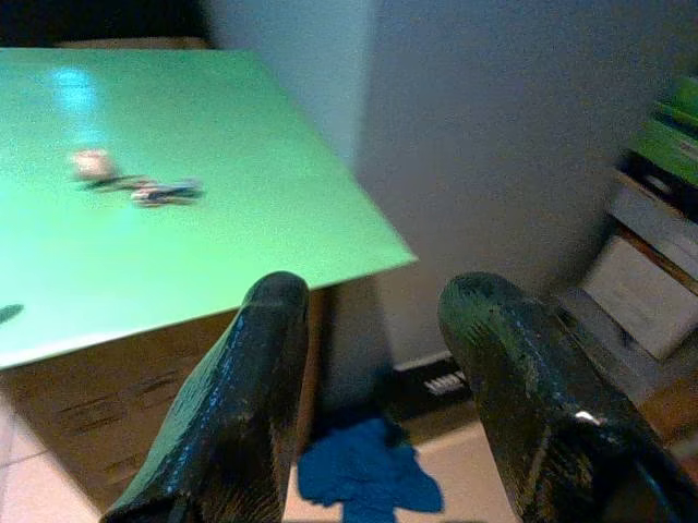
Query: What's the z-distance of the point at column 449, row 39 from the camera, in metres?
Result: approximately 0.42m
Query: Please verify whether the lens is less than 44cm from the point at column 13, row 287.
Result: yes
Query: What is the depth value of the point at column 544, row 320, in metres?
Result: approximately 0.07m
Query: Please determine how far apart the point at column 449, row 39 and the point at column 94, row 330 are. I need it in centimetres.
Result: approximately 40cm
